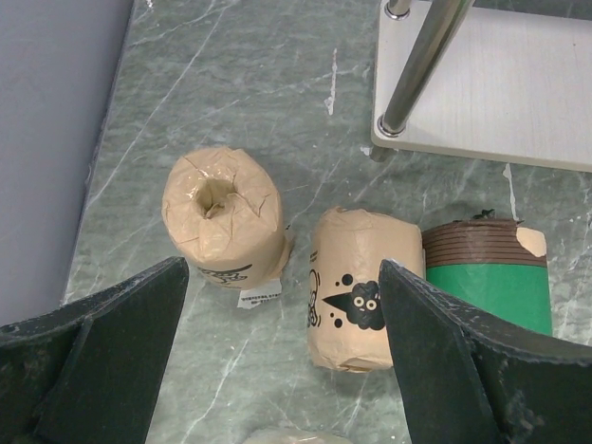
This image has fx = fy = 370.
please estimate depth for the surface at (144, 242)
1. 3326 mm 2. 416 mm 3. 832 mm 4. 1664 mm
2.
Does the surface at (501, 62) lie farther from the camera than the surface at (495, 405)?
1. No 2. Yes
2.
The surface at (310, 426) and the surface at (290, 129): which one is nearer to the camera?
1. the surface at (290, 129) 2. the surface at (310, 426)
2.
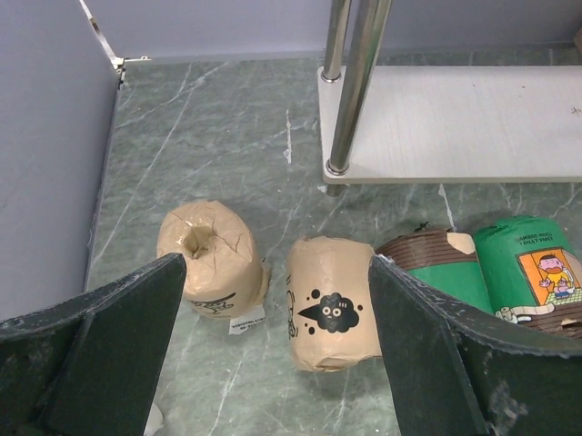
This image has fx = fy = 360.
please estimate depth for the surface at (84, 195)
1. 1070 mm 2. 503 mm
2.
Does the surface at (462, 308) lie farther from the camera than the surface at (249, 68)?
1. No 2. Yes
1.
The surface at (314, 14) and the surface at (472, 340): which one is nearer to the camera?
1. the surface at (472, 340) 2. the surface at (314, 14)
1.
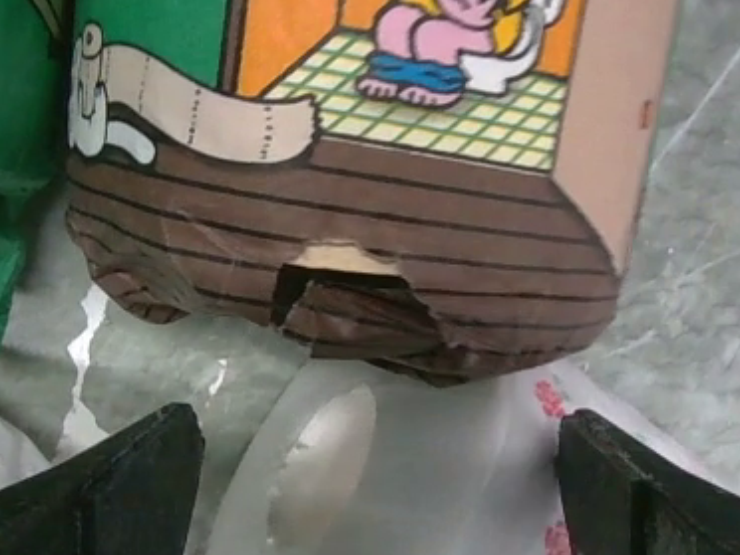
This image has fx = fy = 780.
please estimate depth for the surface at (191, 337)
1. 216 mm 2. 468 mm
1.
Does the surface at (496, 426) lie farther from the camera than the surface at (68, 287)?
1. Yes 2. No
2.
The surface at (160, 418) and the surface at (24, 492): which one is nearer to the camera?
1. the surface at (24, 492) 2. the surface at (160, 418)
1.
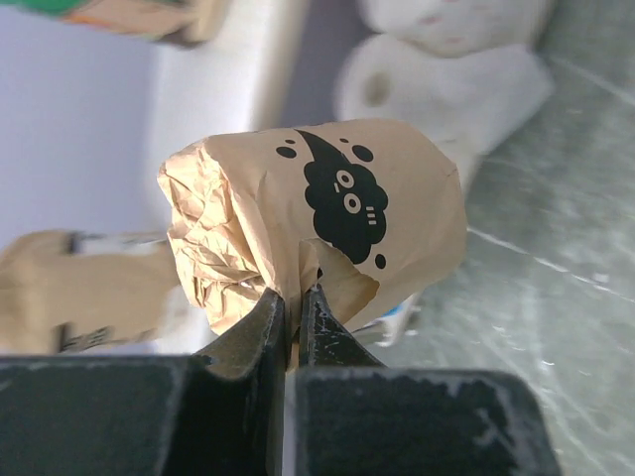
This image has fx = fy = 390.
please estimate depth for the surface at (456, 298)
1. 524 mm 2. 320 mm 3. 859 mm
1.
Does the surface at (153, 312) lie farther from the camera than the surface at (553, 300)?
1. Yes 2. No
2.
The surface at (394, 158) and the surface at (82, 34): which one is nearer to the camera?
1. the surface at (82, 34) 2. the surface at (394, 158)
2.
